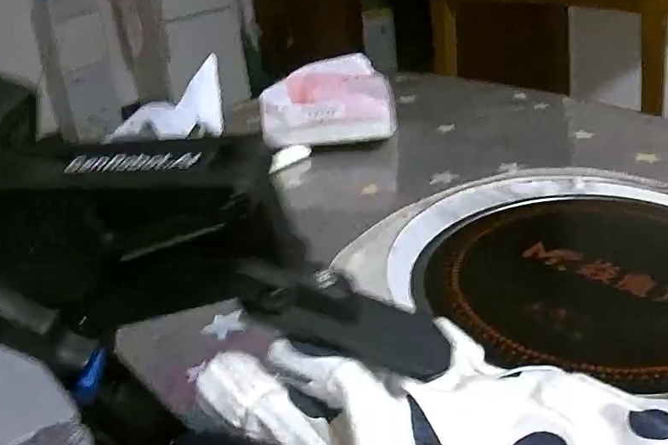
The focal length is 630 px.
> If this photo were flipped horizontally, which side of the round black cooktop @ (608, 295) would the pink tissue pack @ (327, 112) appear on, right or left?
Right
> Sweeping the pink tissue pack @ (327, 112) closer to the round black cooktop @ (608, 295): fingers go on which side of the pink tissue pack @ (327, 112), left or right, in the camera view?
Left
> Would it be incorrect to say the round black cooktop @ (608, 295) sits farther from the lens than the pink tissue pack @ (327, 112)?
Yes
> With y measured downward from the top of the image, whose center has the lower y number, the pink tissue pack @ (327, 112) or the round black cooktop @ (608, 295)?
The pink tissue pack
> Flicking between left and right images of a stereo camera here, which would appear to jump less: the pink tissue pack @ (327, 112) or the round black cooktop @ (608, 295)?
The pink tissue pack
